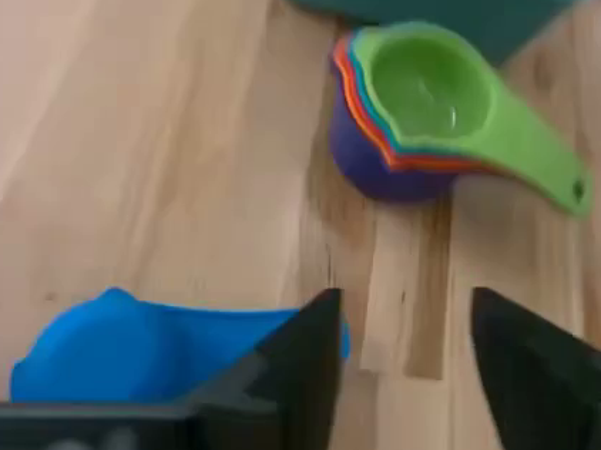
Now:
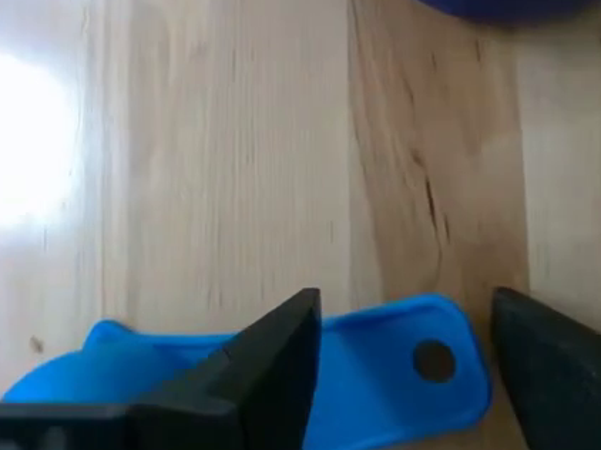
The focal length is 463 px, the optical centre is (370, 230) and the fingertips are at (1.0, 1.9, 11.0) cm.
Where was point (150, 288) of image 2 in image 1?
[154, 273]
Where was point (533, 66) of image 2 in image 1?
[384, 221]
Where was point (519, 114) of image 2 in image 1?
[375, 240]
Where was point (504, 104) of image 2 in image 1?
[370, 234]
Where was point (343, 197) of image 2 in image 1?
[286, 255]
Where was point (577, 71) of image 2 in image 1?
[400, 230]
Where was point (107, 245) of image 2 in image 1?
[128, 241]
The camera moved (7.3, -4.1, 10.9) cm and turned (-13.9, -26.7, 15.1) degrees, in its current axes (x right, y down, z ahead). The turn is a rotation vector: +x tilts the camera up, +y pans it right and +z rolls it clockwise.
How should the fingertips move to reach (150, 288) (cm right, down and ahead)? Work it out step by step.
Same point in image 1: (154, 273)
Lens distortion: small
With the camera's turn undone = (154, 273) rotated by (13.9, 26.7, -15.1) degrees = (385, 183)
Parallax in x = 385 - 150 = 235 px
Pixels from centre = 385 - 370 = 15 px
Depth = (focal length · move right - pixels from centre · move ahead) / parallax = (463 · 7.3 - 15 · 10.9) / 235 = (3379.9 - 163.5) / 235 = 3216.4 / 235 = 13.7 cm
Right of the camera = (x - centre x) · depth / focal length = (150 - 370) · 13.7 / 463 = -6.5 cm
Down from the camera = (y - centre y) · depth / focal length = (288 - 230) · 13.7 / 463 = 1.7 cm
From the fingertips = (right, down, depth) - fingertips = (-6.5, 1.7, 13.7) - (1.0, 1.9, 11.0) = (-7.5, -0.2, 2.7) cm
Is that point where the fingertips would close? no
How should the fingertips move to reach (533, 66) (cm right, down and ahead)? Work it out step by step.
Same point in image 1: (384, 221)
Lens distortion: small
With the camera's turn undone = (384, 221) rotated by (13.9, 26.7, -15.1) degrees = (604, 59)
Parallax in x = 604 - 533 = 71 px
Pixels from centre = 604 - 370 = 234 px
Depth = (focal length · move right - pixels from centre · move ahead) / parallax = (463 · 7.3 - 234 · 10.9) / 71 = (3379.9 - 2550.6) / 71 = 829.3 / 71 = 11.7 cm
Right of the camera = (x - centre x) · depth / focal length = (533 - 370) · 11.7 / 463 = 4.1 cm
Down from the camera = (y - centre y) · depth / focal length = (66 - 230) · 11.7 / 463 = -4.1 cm
From the fingertips = (right, down, depth) - fingertips = (4.1, -4.1, 11.7) - (1.0, 1.9, 11.0) = (3.1, -6.0, 0.7) cm
Is that point where the fingertips would close? no
